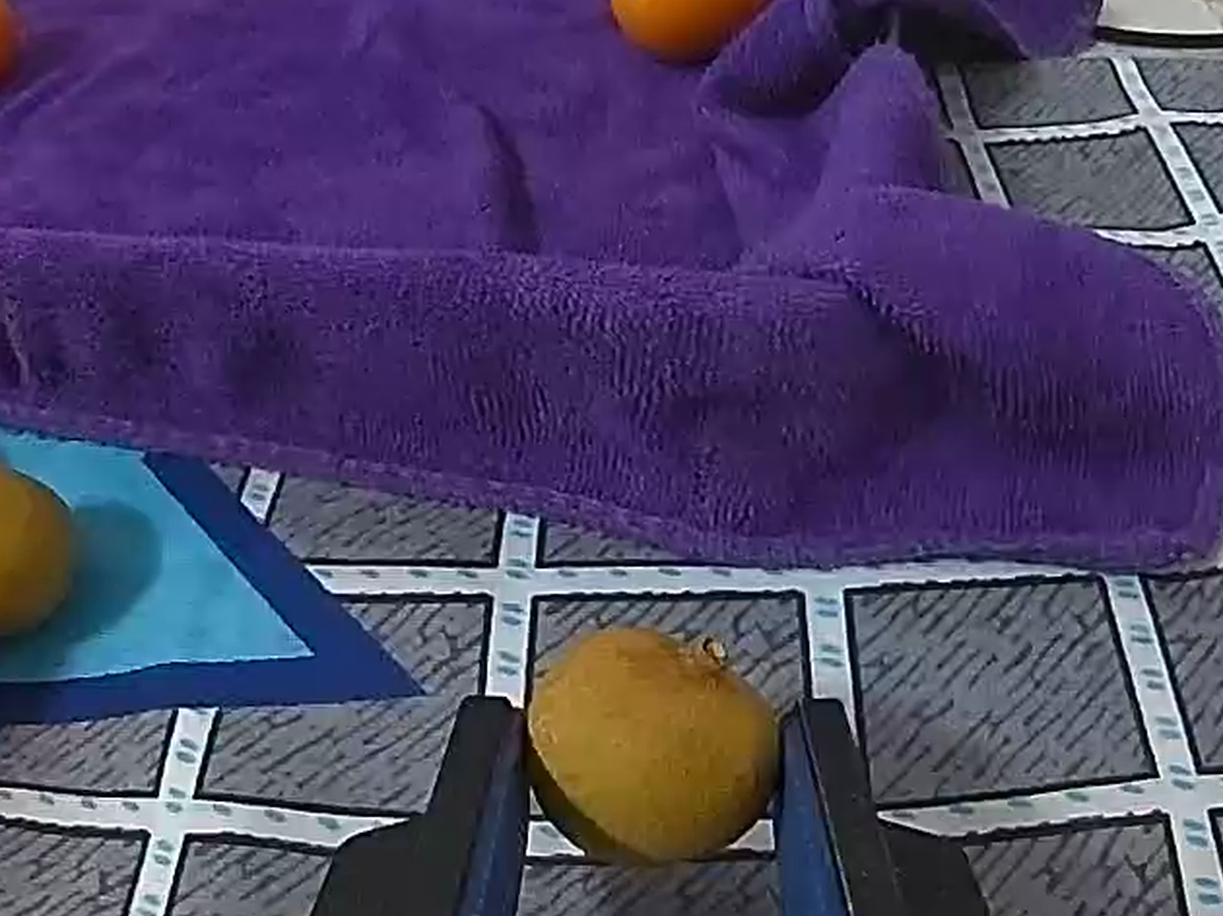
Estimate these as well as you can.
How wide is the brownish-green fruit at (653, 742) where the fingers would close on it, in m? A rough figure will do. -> 0.02 metres.
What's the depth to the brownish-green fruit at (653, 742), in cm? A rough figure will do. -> 11 centimetres.
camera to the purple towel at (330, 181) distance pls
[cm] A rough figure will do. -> 23 centimetres.
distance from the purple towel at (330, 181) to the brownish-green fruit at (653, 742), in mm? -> 161 millimetres.
